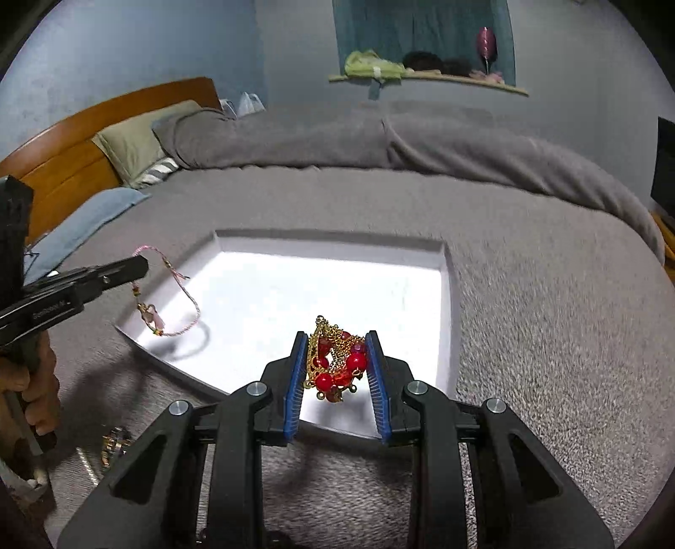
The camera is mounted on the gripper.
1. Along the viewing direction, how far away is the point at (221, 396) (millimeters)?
Somewhere near 142mm.
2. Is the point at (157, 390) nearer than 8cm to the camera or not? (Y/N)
N.
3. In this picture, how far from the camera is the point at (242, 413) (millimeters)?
The camera is 66mm from the point at (242, 413).
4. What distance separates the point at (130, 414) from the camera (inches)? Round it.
Approximately 6in.
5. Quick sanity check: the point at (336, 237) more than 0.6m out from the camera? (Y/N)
N.
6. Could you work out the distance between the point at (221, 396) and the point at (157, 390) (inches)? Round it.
Somewhere around 3in.
